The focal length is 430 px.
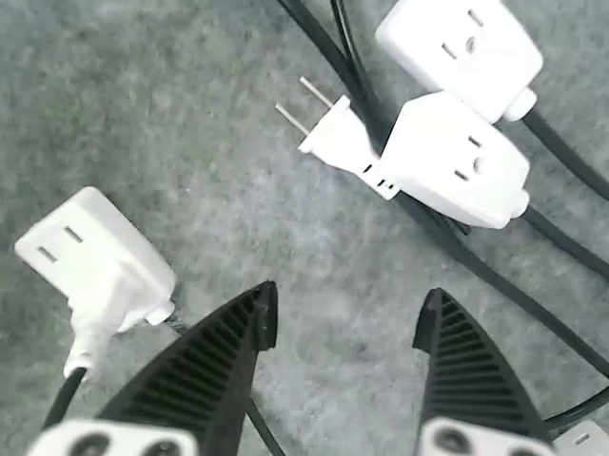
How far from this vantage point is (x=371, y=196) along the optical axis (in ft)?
0.55

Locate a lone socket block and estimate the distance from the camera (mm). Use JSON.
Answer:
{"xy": [90, 252], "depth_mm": 148}

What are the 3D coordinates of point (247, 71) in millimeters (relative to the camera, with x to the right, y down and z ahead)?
(-23, -56, 154)

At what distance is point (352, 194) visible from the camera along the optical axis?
6.58 inches

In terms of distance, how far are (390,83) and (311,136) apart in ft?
0.12

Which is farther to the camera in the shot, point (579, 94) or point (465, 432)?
point (579, 94)

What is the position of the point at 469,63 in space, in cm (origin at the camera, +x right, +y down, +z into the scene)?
(4.9, -5.3, 13.6)

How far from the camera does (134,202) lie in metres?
0.16

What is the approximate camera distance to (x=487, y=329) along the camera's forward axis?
185 mm

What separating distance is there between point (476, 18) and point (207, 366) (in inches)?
4.98

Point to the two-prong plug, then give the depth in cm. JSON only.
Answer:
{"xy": [339, 137], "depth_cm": 15.1}

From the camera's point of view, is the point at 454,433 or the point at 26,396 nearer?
the point at 454,433

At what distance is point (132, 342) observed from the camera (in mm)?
180

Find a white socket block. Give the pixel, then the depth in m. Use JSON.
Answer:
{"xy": [456, 162], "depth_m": 0.136}

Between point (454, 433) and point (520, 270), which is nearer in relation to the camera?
point (454, 433)

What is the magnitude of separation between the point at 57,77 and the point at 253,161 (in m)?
0.07

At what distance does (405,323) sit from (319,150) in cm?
8.4

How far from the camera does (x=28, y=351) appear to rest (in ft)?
0.59

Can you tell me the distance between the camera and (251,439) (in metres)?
0.20

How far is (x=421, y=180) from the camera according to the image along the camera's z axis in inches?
5.41
